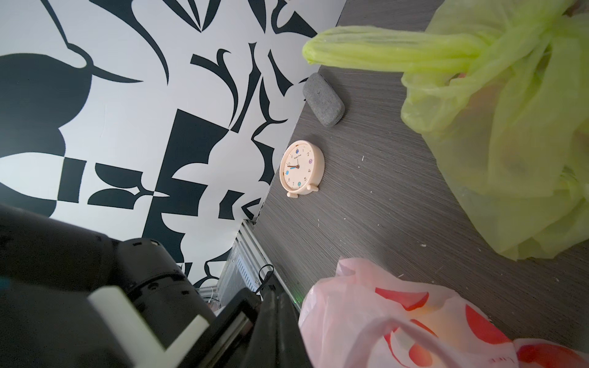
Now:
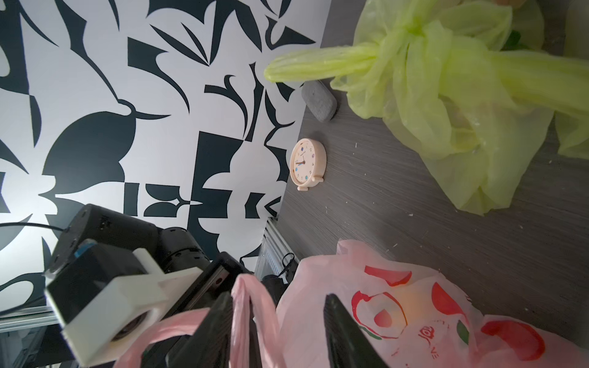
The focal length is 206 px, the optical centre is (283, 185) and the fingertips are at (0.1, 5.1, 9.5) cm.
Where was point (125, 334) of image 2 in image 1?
out of view
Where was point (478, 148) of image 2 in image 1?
[560, 193]
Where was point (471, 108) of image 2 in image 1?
out of view
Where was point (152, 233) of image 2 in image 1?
[103, 250]
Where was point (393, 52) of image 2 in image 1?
[523, 53]
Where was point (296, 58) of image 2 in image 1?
[360, 35]
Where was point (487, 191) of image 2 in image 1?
[544, 240]
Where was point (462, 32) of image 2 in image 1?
out of view
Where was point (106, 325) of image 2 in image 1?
out of view
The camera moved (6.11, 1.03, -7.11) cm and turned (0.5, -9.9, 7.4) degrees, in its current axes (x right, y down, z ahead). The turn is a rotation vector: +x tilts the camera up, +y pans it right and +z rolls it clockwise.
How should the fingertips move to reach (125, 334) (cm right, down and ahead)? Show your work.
Match in image 1: out of view, so can't triangulate
Depth by eye ≈ 10.6 cm
Right of the camera ≈ -8.2 cm
Down from the camera ≈ 7.1 cm
Offset = (right, down, depth) − fingertips = (-8.2, 7.1, 10.6) − (0.1, 5.1, 9.5) = (-8.3, 2.0, 1.1) cm
Is that point where the fingertips would close? no
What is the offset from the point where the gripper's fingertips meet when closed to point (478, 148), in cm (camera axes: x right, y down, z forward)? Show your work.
Match in image 1: (560, 193)
Lens distortion: small
Without the rotation = (560, 193) rotated by (-0.5, 9.9, -7.4) degrees = (690, 148)
Disparity in x = 690 − 478 = 212 px
Pixels from centre = 690 − 283 = 407 px
Depth = (focal length × move right − pixels from centre × move ahead) ÷ disparity = (206 × 6.11 − 407 × (-7.11)) ÷ 212 = (1258.66 − (-2893.77)) ÷ 212 = 4152.43 ÷ 212 = 19.6 cm
Right of the camera ≈ 18.5 cm
Down from the camera ≈ -3.3 cm
Offset = (right, down, depth) − fingertips = (18.5, -3.3, 19.6) − (0.1, 5.1, 9.5) = (18.4, -8.4, 10.1) cm
Is that point where the fingertips would close? no
